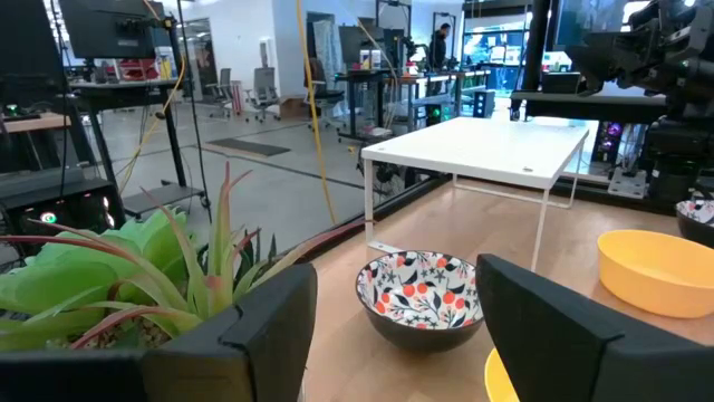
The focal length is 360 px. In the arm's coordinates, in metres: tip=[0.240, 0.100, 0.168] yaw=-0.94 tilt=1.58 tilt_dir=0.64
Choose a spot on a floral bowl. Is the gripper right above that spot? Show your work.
Floral bowl: at (423, 293)
Spot straight below the gripper: below the image
Gap right in the image ≈ 0.052 m
Gap up in the image ≈ 0.217 m
Image right, in the arm's axes = (cos(yaw), sin(yaw)) = (cos(-0.94), sin(-0.94)) = (0.590, -0.808)
Image up, in the arm's axes = (-sin(yaw), cos(yaw)) = (0.808, 0.590)
Move = gap right * image right + gap up * image up = 0.052 * (0.590, -0.808) + 0.217 * (0.808, 0.590) = (0.206, 0.086) m
Goal = tip + move = (0.240, 0.100) + (0.206, 0.086) = (0.446, 0.186) m
Distance to move = sqrt(0.206^2 + 0.086^2) = 0.223 m
Lined up (within 0.02 m)? 0.223 >= 0.02, so no
